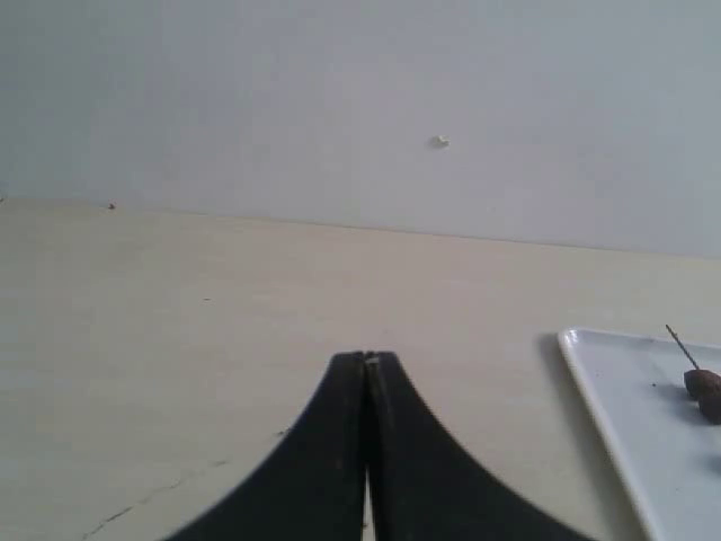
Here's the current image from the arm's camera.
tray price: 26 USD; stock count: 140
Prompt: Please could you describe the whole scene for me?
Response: A pale, worn-looking tabletop stretches back to a plain greyish wall, and most of it is bare. On the right, a light tray holding a dark reddish-brown object with a thin stem-like part is cut off by the edge of the photo. The dark, pointed shape of a gripper rises from the bottom centre.

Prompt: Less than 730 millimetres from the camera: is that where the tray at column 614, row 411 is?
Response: Yes.

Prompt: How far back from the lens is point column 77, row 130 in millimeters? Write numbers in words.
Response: Six hundred forty millimetres.

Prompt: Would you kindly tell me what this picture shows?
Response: The picture shows a mostly empty, light-coloured table in front of a plain wall, with a tray partly visible at the right and a dark gripper at the bottom.

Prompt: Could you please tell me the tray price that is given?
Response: The tray price is 26 USD.

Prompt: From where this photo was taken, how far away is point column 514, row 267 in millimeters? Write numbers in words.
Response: Six hundred sixty-three millimetres.

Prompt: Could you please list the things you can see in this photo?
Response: I can see a pale tabletop, a plain wall, a light grey tray with a dark reddish-brown object on it, and dark gripper jaws.

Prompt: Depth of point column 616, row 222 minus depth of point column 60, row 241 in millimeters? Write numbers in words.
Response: One hundred forty-seven millimetres.

